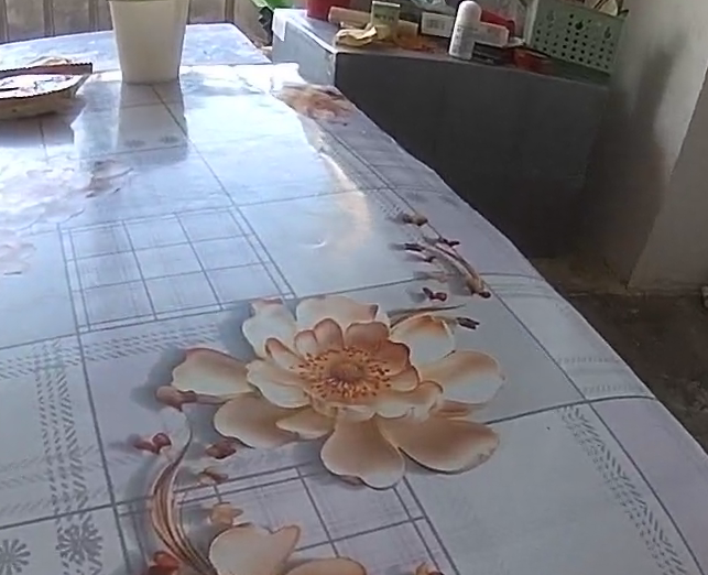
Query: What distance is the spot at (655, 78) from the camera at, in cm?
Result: 124.8 cm
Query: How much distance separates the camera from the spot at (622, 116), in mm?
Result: 1346 mm
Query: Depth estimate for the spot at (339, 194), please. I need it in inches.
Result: 16.0 in
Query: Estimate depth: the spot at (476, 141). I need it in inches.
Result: 47.0 in
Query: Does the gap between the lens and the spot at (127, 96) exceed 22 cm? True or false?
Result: true
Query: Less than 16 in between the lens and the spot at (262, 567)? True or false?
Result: true
